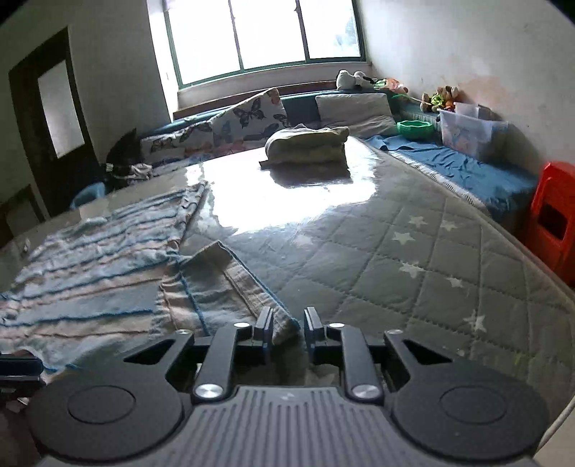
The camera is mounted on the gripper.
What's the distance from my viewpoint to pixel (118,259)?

0.30 m.

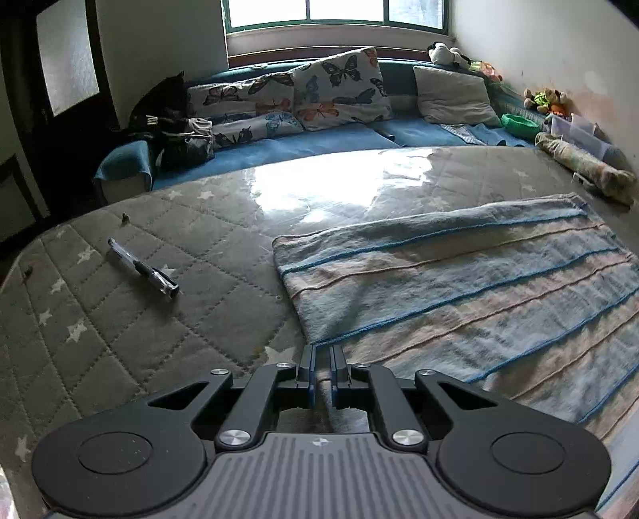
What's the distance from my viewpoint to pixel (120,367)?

0.17 m.

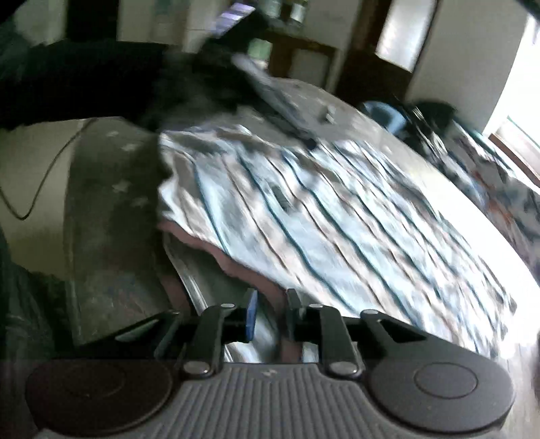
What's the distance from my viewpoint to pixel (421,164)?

0.49 m.

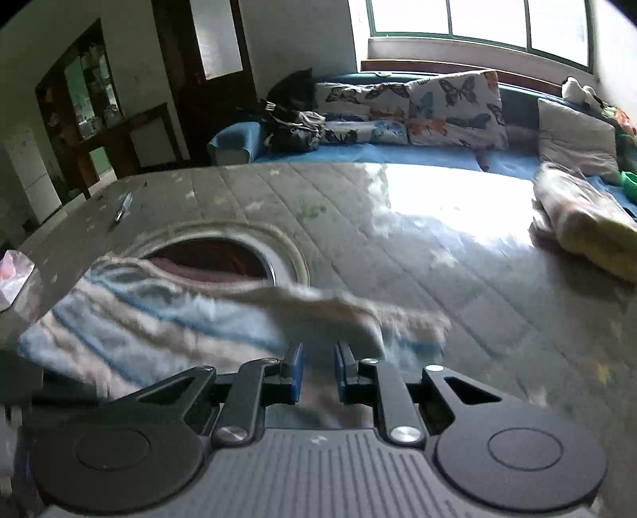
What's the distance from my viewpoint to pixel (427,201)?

0.34 m.

